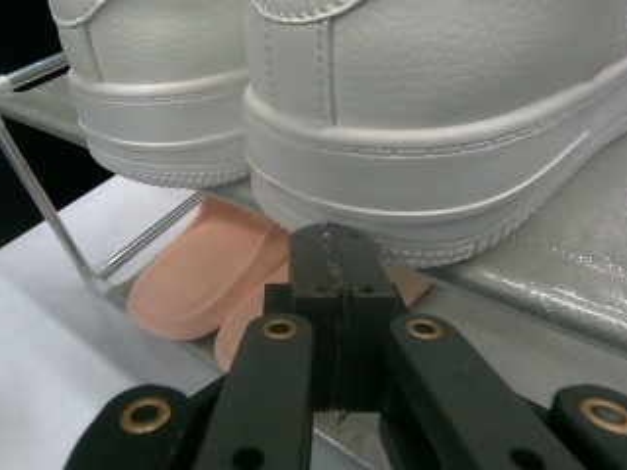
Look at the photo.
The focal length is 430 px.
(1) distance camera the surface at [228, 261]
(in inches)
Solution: Maybe 13.6in.
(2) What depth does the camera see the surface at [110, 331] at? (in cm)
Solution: I'd say 34.7cm.
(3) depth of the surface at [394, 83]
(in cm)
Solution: About 9.3cm from the camera.
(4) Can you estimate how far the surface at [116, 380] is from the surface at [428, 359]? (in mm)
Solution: Roughly 314mm in a straight line.
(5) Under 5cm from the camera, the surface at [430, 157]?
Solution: no
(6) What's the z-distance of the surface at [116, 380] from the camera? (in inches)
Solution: 12.3in.
